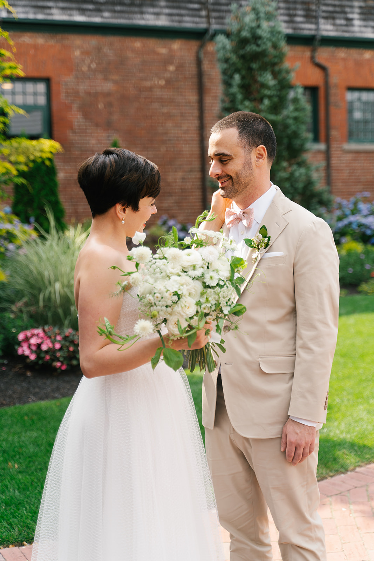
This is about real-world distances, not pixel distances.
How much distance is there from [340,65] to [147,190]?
538 inches

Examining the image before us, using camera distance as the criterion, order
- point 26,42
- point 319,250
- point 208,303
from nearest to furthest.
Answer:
point 208,303 → point 319,250 → point 26,42

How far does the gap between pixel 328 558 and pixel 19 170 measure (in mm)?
8802

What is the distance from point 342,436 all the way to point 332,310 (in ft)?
8.81

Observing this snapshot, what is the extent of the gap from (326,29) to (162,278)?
14134mm

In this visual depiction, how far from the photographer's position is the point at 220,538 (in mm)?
2377

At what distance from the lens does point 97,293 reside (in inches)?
77.9

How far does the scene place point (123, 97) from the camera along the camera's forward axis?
39.8 feet

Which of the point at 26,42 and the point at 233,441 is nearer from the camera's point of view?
the point at 233,441

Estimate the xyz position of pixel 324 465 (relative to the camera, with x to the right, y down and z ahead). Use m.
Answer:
(1.09, 1.47, 4.02)

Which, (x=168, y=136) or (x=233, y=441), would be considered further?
(x=168, y=136)

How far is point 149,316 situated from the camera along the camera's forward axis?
1839 millimetres

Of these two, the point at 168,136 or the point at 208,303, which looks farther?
the point at 168,136

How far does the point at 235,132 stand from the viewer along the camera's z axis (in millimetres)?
2424

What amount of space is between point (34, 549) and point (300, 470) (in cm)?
126

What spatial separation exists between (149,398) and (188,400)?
243 millimetres

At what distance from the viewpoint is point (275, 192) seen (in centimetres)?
251

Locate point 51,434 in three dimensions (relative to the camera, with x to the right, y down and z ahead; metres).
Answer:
(-1.25, 1.42, 4.64)

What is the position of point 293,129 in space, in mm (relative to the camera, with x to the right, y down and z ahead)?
(2415, -3412, 11461)

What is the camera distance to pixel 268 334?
2.30 meters

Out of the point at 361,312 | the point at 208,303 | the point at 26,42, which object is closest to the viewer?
the point at 208,303

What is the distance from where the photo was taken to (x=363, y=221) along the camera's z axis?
12.4 metres

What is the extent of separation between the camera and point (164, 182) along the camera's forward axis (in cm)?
1263
